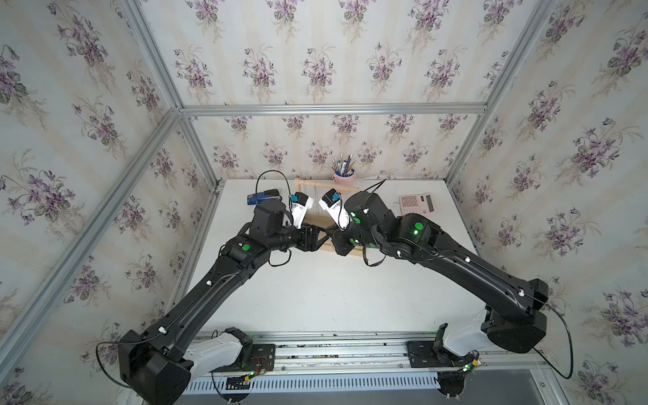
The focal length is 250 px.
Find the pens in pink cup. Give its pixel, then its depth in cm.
(343, 168), 113.7 cm
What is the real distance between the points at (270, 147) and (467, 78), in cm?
83.1
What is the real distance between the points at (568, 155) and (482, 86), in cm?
39.8
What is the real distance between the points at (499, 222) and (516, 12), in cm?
68.9
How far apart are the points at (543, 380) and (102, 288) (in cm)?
125.5
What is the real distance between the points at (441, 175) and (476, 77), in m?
0.482
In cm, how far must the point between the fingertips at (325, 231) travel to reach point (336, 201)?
13.7
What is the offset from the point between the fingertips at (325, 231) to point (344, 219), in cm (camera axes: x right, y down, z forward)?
4.1, -3.9, -13.0
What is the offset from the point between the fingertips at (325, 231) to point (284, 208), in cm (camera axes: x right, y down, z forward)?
-9.4, -6.2, -9.8
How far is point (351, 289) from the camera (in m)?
0.891
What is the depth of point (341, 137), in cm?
109.7
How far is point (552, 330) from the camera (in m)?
0.735
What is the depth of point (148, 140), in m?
0.796
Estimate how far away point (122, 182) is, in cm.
67.6
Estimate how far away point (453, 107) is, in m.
0.974
